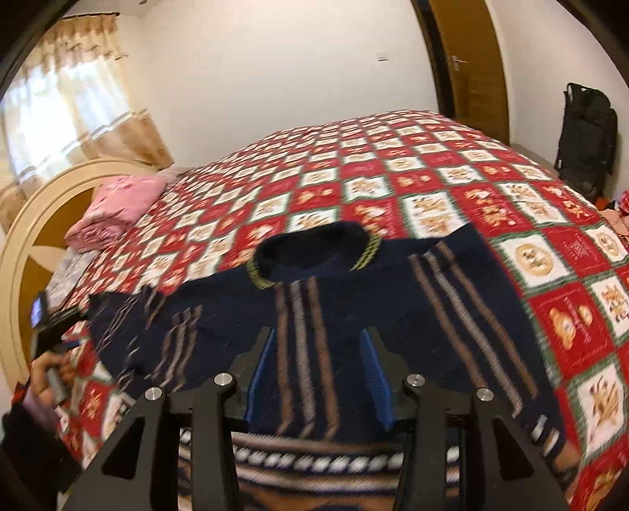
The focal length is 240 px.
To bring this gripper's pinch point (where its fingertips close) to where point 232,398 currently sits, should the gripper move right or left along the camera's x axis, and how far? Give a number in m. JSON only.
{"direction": "left", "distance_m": 0.028}

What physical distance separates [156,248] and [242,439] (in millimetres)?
568

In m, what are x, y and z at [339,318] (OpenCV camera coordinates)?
(0.020, 0.043, 0.216)

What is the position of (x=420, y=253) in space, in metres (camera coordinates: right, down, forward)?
(0.109, -0.018, 0.241)

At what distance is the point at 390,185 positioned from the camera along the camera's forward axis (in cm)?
40.6

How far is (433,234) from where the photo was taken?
0.925 feet

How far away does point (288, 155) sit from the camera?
31.28 inches

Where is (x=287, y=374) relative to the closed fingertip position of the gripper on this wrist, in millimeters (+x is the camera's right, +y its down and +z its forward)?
(-25, 51, 60)

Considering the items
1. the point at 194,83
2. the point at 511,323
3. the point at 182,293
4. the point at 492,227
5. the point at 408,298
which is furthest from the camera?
the point at 194,83

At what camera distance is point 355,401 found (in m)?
0.16

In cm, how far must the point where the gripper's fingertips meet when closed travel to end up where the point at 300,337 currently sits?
8.8

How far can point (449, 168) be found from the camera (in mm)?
400

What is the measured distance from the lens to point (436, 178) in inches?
15.08

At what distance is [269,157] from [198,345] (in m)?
0.83

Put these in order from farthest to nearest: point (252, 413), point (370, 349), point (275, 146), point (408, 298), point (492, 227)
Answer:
point (275, 146), point (492, 227), point (408, 298), point (370, 349), point (252, 413)

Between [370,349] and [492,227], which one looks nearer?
[370,349]

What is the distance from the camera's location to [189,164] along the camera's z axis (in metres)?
1.85

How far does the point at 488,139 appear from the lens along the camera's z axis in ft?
1.66

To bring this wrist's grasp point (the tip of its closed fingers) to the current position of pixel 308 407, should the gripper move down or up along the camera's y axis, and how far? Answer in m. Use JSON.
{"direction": "down", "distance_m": 0.068}

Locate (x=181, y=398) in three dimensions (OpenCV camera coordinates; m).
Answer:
(-0.046, 0.044, 0.065)

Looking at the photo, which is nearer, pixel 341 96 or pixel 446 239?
pixel 446 239

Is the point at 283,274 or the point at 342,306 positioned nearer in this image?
the point at 342,306

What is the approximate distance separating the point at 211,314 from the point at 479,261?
0.30 meters

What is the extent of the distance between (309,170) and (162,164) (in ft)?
5.63

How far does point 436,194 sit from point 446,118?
0.75m

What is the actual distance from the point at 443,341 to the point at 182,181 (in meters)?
1.50

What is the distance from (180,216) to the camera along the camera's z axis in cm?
64.3
